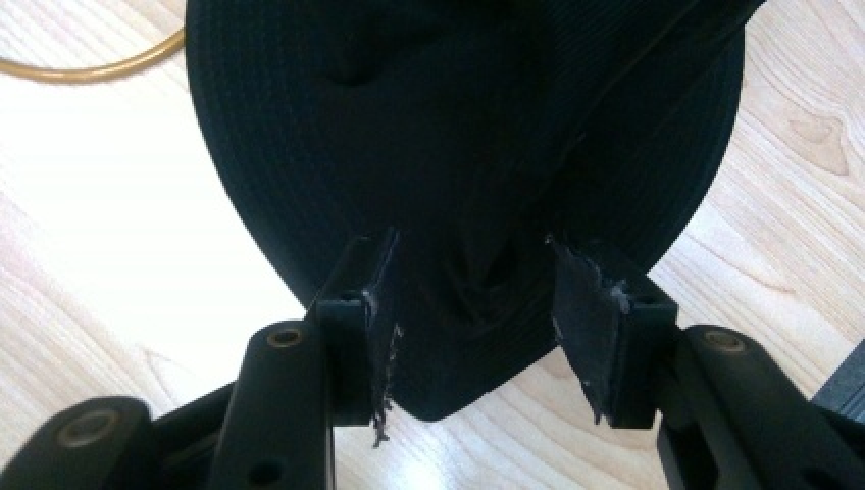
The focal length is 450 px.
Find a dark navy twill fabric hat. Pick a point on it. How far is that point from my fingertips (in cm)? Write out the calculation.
Where the fingertips would meet: pixel (466, 270), depth ≈ 11.2 cm
Dark navy twill fabric hat: pixel (488, 125), depth ≈ 19.4 cm
Ahead = object depth - fingertip depth = 19.4 - 11.2 = 8.2 cm
Right of the fingertips ≈ 1.6 cm
Down from the fingertips ≈ -5.8 cm
Total distance = √(ahead² + right² + down²) = √(8.2² + 1.6² + (-5.8)²) = 10.2 cm
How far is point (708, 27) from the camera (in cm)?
19.7
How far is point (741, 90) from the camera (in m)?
0.214
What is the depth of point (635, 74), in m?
0.196
